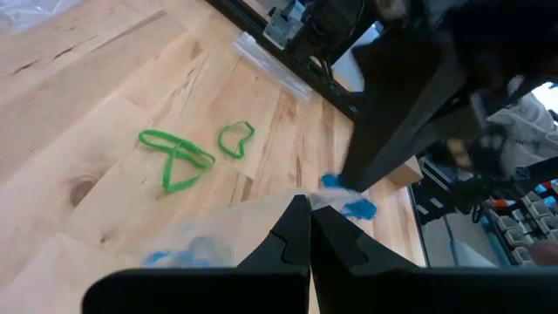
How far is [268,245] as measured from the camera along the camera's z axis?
65 millimetres

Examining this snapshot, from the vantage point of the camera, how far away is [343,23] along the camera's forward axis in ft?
1.651

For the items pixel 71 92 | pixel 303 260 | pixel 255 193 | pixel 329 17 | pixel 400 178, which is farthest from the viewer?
pixel 400 178

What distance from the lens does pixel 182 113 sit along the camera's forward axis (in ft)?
1.076

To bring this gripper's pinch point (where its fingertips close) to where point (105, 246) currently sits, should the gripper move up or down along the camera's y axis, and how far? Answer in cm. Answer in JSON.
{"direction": "down", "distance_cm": 4.5}

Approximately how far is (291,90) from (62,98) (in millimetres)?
362

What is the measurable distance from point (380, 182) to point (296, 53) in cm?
30.8

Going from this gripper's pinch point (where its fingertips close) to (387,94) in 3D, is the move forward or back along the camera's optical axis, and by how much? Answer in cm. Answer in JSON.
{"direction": "forward", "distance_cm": 3.6}

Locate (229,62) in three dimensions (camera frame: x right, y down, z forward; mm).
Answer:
(-83, -155, 451)

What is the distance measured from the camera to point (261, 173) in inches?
14.11

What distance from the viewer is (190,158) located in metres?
0.301

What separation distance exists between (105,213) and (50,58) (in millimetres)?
161

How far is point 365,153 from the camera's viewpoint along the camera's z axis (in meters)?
0.143

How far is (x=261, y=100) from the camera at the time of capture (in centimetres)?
45.0

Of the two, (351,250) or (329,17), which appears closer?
(351,250)

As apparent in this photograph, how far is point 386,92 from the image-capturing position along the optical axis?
146mm

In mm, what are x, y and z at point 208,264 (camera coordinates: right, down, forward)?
(-65, 94, 251)

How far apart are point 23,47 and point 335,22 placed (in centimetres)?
43.9

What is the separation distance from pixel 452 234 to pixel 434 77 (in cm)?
301.4

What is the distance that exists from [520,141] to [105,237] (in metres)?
2.299

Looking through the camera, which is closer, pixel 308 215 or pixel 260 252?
pixel 260 252

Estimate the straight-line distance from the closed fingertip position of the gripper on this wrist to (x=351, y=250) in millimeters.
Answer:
46

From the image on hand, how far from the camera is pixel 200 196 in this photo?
0.282m

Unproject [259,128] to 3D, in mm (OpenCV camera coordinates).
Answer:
(-32, -44, 406)

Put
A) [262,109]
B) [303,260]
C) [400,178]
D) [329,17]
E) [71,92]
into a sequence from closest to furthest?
1. [303,260]
2. [71,92]
3. [262,109]
4. [329,17]
5. [400,178]

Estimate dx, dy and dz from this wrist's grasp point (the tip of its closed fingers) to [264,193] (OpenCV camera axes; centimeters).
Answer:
(-3.0, 2.2, 23.4)

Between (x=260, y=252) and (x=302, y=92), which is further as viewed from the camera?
(x=302, y=92)
